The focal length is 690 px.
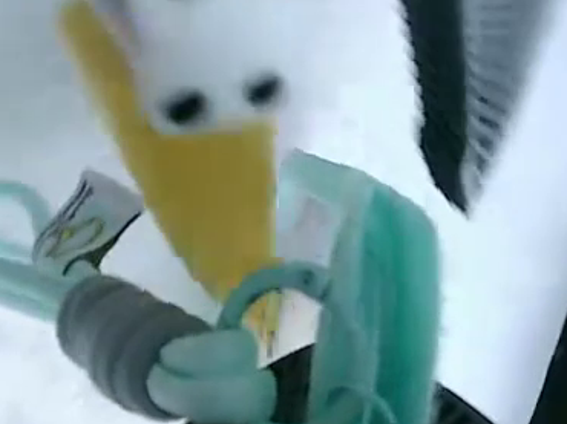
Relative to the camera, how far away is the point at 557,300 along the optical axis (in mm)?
516

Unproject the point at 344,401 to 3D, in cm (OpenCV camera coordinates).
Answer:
(0.9, 3.0, 10.7)

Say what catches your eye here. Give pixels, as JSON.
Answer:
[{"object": "pull cord", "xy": [206, 377]}, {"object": "grey toggle", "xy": [106, 331]}]

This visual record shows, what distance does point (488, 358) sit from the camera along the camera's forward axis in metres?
0.468

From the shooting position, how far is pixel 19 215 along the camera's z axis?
26.0cm

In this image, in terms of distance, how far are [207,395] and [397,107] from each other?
11.52 inches

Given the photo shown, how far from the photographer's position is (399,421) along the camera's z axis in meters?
0.103

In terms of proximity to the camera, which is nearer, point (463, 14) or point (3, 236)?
point (463, 14)

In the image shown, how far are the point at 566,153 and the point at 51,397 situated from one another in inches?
14.98

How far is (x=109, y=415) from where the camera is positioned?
29.7 centimetres

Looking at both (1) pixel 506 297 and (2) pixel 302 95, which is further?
(1) pixel 506 297

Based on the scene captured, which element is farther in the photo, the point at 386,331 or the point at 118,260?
the point at 118,260

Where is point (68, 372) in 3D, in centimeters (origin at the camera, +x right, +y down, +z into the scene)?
(-8.4, 6.4, 28.4)

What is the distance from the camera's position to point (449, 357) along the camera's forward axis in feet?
1.442

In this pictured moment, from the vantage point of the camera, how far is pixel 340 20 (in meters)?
0.342

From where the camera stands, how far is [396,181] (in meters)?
0.382

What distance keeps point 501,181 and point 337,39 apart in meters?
0.167
